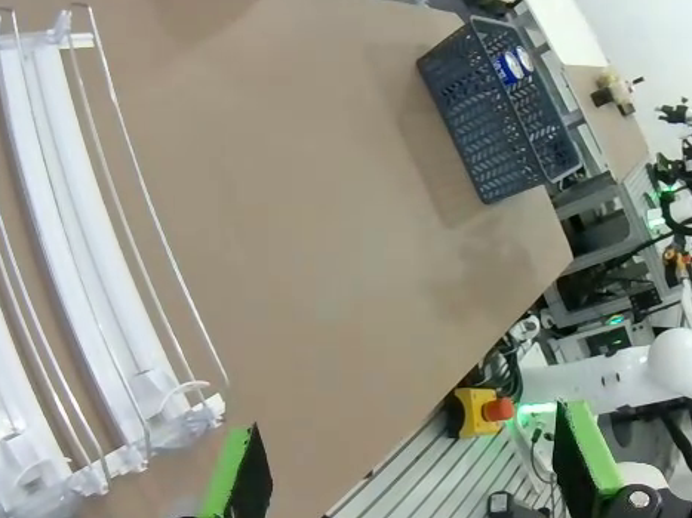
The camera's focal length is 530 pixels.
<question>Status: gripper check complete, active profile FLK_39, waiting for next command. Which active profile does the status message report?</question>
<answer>FLK_39</answer>
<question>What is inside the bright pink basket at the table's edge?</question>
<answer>The basket is dark grey-blue, not pink; it holds blue and white items.</answer>
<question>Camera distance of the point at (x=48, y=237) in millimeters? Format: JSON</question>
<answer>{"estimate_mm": 377}</answer>
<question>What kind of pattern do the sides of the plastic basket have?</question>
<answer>The sides have a repeating pattern of small cut-out holes.</answer>
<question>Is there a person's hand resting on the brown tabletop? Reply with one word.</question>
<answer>No</answer>
